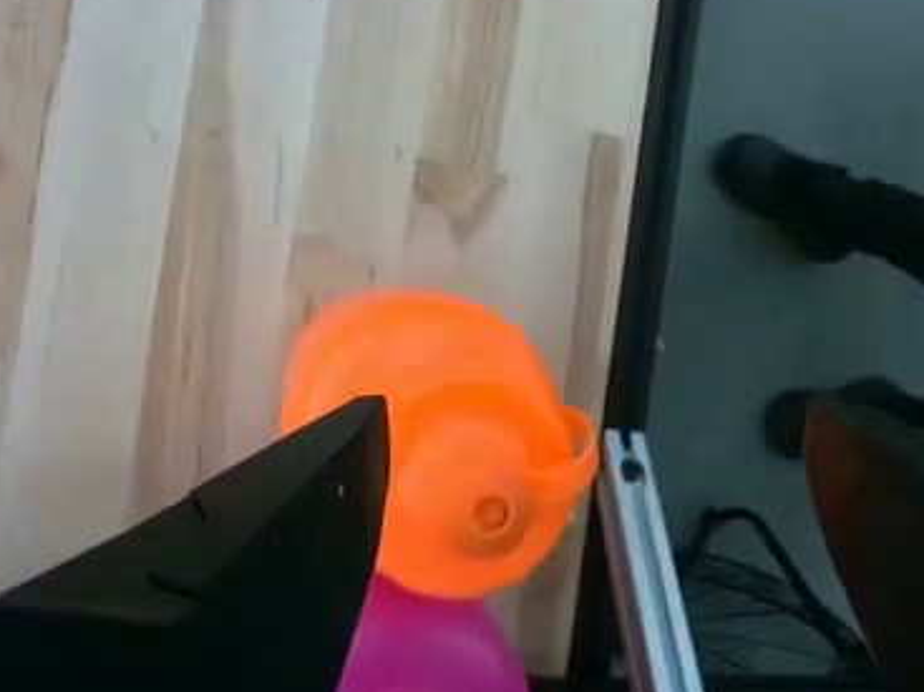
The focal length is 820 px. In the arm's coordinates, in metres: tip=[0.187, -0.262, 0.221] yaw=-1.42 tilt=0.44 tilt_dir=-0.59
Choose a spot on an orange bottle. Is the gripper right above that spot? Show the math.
Orange bottle: pixel (436, 439)
Where the gripper would land: (499, 371)
Error right in the picture ~ -0.013 m
Error up in the picture ~ -0.012 m
Picture right, in the arm's axes = (cos(yaw), sin(yaw)) = (cos(-1.42), sin(-1.42)) = (0.150, -0.989)
Picture up, in the arm's axes = (-sin(yaw), cos(yaw)) = (0.989, 0.150)
Move = error right * picture right + error up * picture up = -0.013 * (0.150, -0.989) + (-0.012) * (0.989, 0.150) = (-0.014, 0.011) m
Goal = tip + move = (0.187, -0.262) + (-0.014, 0.011) = (0.173, -0.251) m
Distance to move = sqrt((-0.014)**2 + 0.011**2) = 0.018 m
Lined up (within 0.02 m)? 0.018 < 0.02, so yes
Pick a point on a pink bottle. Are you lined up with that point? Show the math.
Pink bottle: pixel (429, 665)
Where the gripper would land: (499, 371)
Error right in the picture ~ -0.006 m
Error up in the picture ~ -0.081 m
Picture right, in the arm's axes = (cos(yaw), sin(yaw)) = (cos(-1.42), sin(-1.42)) = (0.150, -0.989)
Picture up, in the arm's axes = (-sin(yaw), cos(yaw)) = (0.989, 0.150)
Move = error right * picture right + error up * picture up = -0.006 * (0.150, -0.989) + (-0.081) * (0.989, 0.150) = (-0.081, -0.006) m
Goal = tip + move = (0.187, -0.262) + (-0.081, -0.006) = (0.106, -0.268) m
Distance to move = sqrt((-0.081)**2 + (-0.006)**2) = 0.081 m
Lined up (within 0.02 m)? 0.081 >= 0.02, so no
